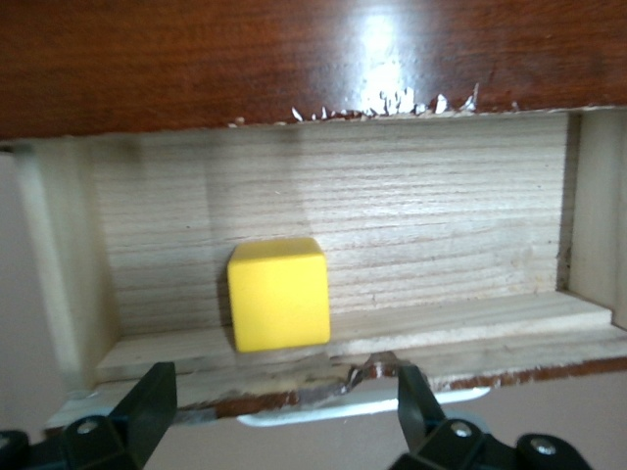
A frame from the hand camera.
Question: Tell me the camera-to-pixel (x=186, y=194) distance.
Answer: 22.3 cm, roughly.

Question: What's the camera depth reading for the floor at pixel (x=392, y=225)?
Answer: That's 24.0 cm.

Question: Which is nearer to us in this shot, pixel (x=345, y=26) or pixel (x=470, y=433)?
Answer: That's pixel (x=470, y=433).

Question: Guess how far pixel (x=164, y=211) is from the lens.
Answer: 22.3 cm.

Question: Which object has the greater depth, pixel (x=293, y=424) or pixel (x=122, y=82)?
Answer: That would be pixel (x=293, y=424).

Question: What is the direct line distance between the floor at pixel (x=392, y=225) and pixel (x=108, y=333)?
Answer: ~18.1 cm

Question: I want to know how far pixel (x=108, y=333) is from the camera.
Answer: About 21.8 cm from the camera.

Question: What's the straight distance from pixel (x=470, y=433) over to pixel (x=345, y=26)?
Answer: I'd say 13.8 cm.

